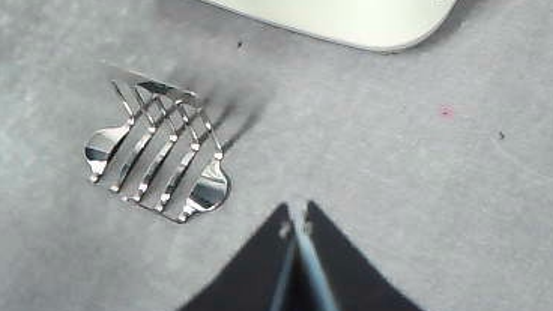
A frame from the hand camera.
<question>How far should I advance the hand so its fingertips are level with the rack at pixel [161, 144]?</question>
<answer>0.313 metres.</answer>
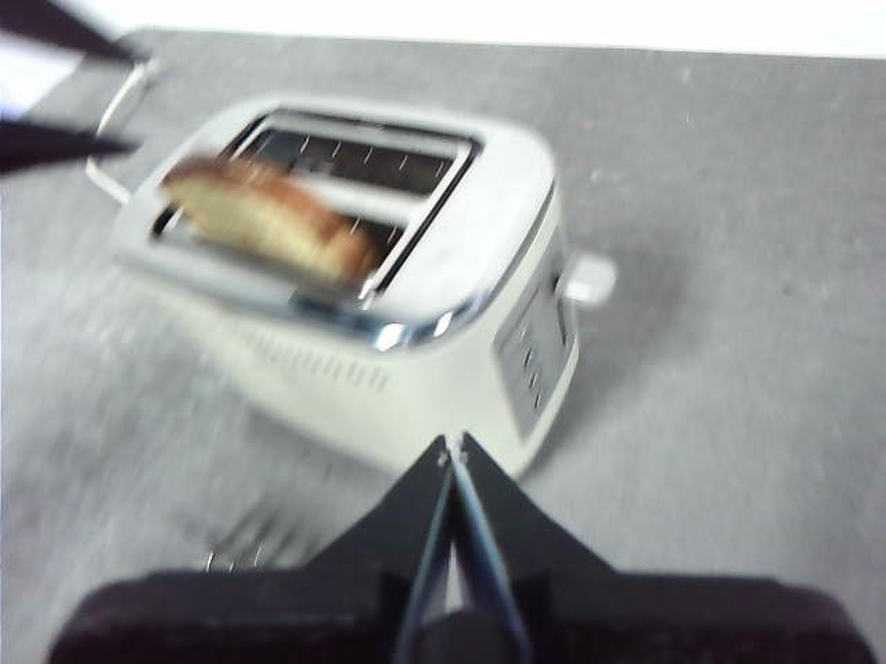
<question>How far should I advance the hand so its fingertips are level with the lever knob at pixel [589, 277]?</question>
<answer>0.203 metres.</answer>
